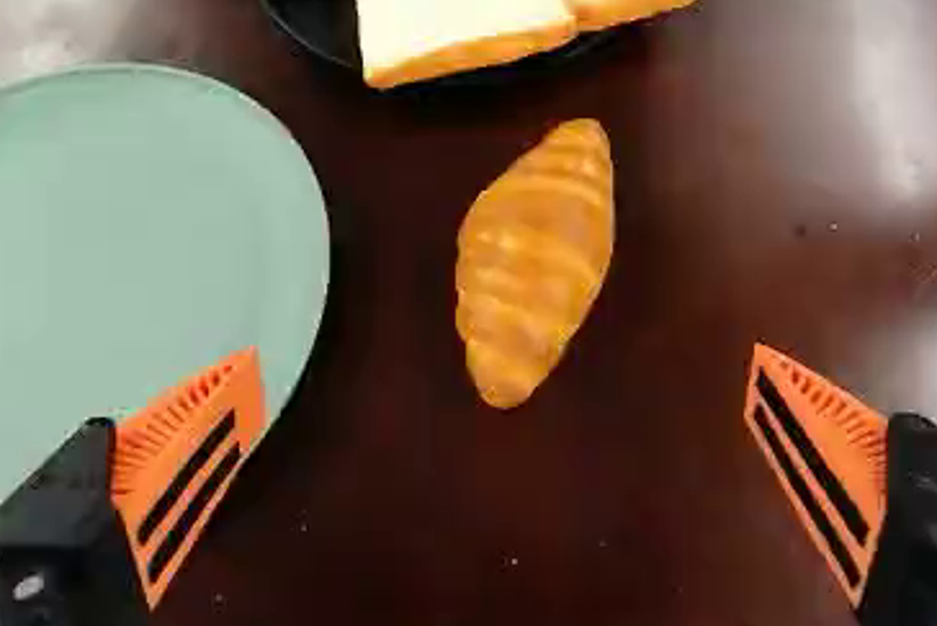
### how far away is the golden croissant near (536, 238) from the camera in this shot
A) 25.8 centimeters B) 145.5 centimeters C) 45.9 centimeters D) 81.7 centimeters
A

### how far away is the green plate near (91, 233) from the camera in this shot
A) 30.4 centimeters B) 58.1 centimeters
A

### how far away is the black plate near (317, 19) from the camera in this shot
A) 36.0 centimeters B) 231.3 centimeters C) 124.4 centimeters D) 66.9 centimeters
A

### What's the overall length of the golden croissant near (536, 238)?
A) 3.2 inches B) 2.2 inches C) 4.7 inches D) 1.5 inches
C

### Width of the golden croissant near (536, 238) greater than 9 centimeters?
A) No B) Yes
A

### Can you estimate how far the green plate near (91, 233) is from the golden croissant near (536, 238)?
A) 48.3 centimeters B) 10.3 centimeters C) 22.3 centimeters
C

